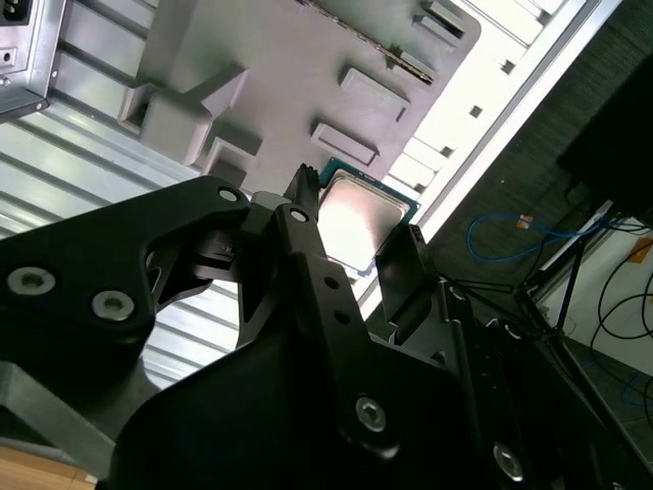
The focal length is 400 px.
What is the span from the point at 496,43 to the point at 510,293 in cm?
121.1

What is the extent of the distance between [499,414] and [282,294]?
51mm

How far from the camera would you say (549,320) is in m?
1.340

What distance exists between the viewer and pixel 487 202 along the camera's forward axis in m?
1.290

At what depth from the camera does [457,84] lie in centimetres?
32.4

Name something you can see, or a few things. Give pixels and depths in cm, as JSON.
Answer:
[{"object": "cpu", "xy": [360, 216], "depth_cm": 14.6}, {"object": "grey fixture plate", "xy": [286, 61], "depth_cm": 31.0}]

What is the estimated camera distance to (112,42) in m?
0.310

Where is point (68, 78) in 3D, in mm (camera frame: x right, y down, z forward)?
(-208, -133, 324)

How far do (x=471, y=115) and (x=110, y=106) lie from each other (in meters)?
0.303

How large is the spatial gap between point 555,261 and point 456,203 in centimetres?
92.8

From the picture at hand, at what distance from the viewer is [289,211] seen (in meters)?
0.111

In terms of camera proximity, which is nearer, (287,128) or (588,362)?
(287,128)

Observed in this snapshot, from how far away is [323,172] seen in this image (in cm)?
14.1

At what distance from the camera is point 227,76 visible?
277 mm

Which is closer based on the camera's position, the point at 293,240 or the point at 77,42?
the point at 293,240

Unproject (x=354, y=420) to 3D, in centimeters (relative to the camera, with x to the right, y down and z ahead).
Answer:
(0.4, 2.7, 6.1)

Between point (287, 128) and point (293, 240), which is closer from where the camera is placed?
point (293, 240)

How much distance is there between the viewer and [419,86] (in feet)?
1.037
